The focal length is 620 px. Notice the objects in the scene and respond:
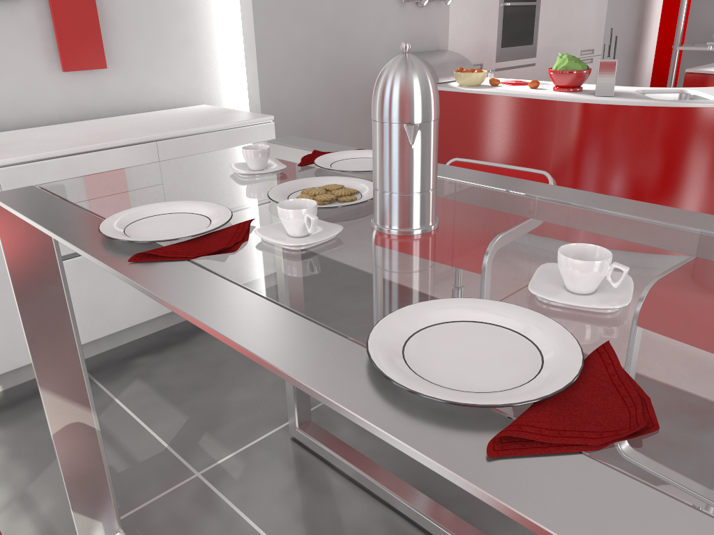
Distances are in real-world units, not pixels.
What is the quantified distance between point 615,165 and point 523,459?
3.02 metres

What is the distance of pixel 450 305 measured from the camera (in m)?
0.72

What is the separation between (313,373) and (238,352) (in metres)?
2.07

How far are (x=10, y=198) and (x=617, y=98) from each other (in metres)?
2.86

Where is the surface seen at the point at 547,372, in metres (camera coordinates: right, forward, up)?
(0.18, 0.59, -0.10)

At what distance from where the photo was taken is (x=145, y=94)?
3131 mm

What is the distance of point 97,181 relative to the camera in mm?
1342

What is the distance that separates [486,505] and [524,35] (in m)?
4.21

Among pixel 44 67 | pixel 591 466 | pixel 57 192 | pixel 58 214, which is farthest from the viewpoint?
pixel 44 67

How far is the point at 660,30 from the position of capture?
672 cm

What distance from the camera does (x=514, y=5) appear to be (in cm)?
471

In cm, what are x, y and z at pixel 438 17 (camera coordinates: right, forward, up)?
(55, 420, 170)

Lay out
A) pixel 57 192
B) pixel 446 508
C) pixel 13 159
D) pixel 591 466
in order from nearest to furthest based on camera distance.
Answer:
pixel 591 466 < pixel 57 192 < pixel 446 508 < pixel 13 159

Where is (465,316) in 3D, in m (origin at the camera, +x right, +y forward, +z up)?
(0.12, 0.71, -0.06)

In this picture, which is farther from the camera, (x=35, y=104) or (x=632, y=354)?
(x=35, y=104)

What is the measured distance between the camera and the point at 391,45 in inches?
156

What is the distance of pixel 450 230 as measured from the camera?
99 cm

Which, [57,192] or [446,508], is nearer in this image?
[57,192]

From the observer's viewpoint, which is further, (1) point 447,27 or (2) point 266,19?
(1) point 447,27

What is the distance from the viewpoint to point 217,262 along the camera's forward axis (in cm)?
89

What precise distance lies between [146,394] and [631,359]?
2066 mm

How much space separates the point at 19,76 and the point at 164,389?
5.05ft

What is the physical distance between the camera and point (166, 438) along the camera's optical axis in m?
2.10
